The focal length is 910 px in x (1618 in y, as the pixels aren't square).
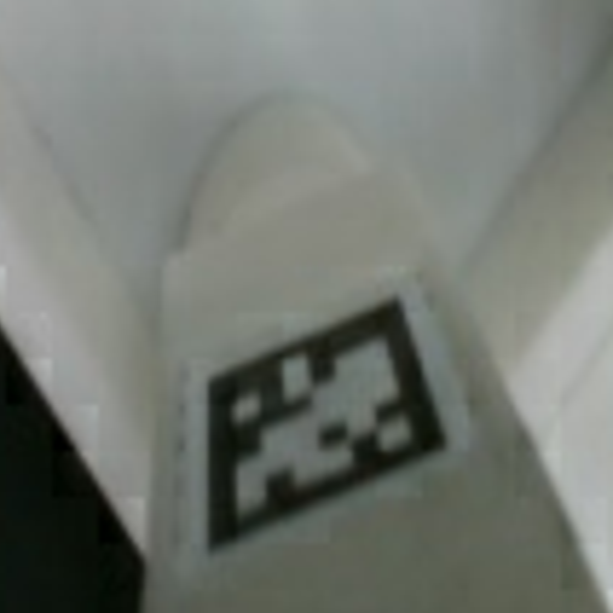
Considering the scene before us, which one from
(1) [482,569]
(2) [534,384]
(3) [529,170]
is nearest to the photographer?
(1) [482,569]

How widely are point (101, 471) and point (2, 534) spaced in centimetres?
3.9

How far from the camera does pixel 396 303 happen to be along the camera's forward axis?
0.092 metres

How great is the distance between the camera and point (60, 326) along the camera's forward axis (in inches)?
4.70

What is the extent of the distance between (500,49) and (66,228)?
6.9 centimetres

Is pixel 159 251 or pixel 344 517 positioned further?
pixel 159 251

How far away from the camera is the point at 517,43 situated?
5.71 inches

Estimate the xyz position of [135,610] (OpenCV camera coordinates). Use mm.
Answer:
(-29, 29, 157)

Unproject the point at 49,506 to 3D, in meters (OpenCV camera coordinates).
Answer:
(-0.043, 0.019, 0.152)

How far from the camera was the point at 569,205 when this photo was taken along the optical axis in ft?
0.439

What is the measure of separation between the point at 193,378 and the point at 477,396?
3.1 cm

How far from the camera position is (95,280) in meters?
0.136

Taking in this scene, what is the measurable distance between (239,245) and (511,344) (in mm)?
42

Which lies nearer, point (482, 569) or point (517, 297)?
point (482, 569)

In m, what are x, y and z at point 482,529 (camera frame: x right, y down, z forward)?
(0.013, 0.009, 0.068)

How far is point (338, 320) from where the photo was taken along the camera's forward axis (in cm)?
9.3

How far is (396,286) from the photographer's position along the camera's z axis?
0.094 meters

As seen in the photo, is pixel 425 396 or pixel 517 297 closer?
pixel 425 396

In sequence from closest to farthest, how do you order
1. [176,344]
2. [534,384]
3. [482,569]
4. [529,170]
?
[482,569]
[176,344]
[534,384]
[529,170]

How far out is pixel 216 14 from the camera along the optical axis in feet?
0.456

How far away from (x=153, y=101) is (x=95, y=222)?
0.047ft

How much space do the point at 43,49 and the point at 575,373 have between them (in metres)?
0.082

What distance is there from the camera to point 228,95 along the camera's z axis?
5.57 inches
